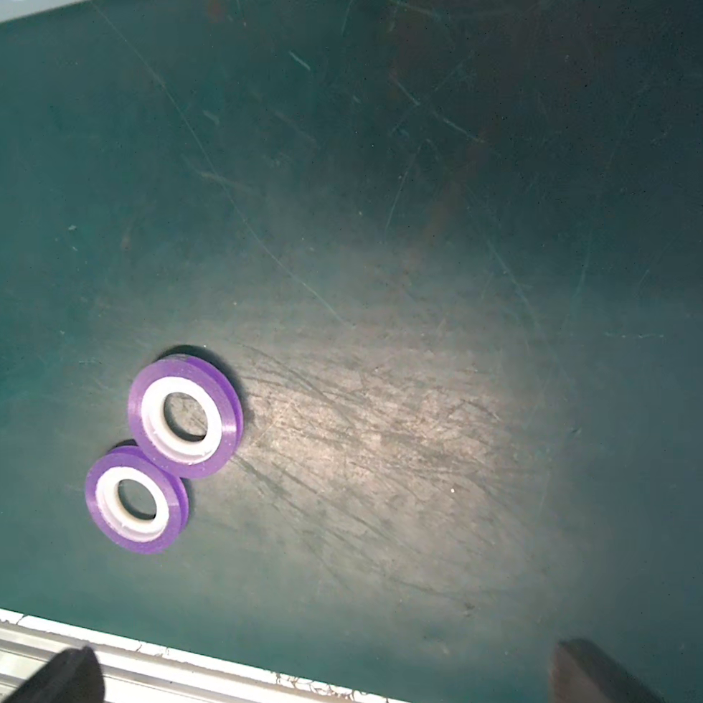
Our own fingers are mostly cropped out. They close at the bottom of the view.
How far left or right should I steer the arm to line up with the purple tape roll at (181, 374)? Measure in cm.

Best guess: 6 cm left.

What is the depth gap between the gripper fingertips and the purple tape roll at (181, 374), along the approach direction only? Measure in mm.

133 mm more.

